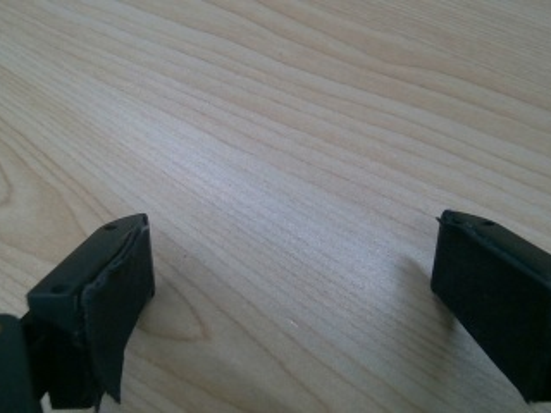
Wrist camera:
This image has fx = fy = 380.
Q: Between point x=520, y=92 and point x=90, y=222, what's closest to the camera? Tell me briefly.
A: Of point x=520, y=92 and point x=90, y=222, the one in front from the camera's view is point x=90, y=222.
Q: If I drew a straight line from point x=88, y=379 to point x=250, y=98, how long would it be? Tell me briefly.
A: The vector from point x=88, y=379 to point x=250, y=98 has a length of 11.7cm.
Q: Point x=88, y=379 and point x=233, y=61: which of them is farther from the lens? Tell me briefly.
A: Depth comparison of point x=88, y=379 and point x=233, y=61: the farther is point x=233, y=61.
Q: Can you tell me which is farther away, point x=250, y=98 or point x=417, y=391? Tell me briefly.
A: When point x=250, y=98 and point x=417, y=391 are compared by camera distance, the farther is point x=250, y=98.
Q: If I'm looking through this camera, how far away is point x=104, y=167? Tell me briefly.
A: Relative to the camera, point x=104, y=167 sits at a depth of 13.9cm.
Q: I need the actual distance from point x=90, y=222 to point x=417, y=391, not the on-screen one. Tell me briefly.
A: In the real scene, point x=90, y=222 and point x=417, y=391 are separated by 12.1cm, point to point.
